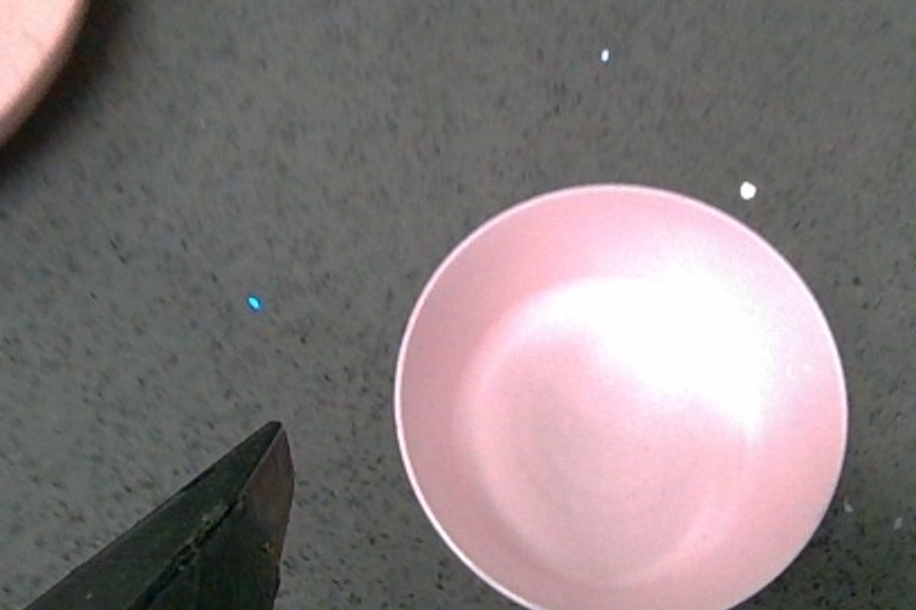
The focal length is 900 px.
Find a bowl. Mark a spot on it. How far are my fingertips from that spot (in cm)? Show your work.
Where the fingertips would meet: pixel (639, 447), depth ≈ 10.0 cm
Bowl: pixel (620, 393), depth ≈ 27.7 cm
Forward = object depth - fingertip depth = 27.7 - 10.0 = 17.7 cm
Right of the fingertips ≈ 0.8 cm
Down from the fingertips ≈ 2.3 cm
Straight-line distance = √(forward² + right² + down²) = √(17.7² + 0.8² + 2.3²) = 17.9 cm
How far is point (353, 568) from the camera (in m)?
0.254
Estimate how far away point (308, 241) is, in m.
0.293
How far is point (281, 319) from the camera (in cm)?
28.1
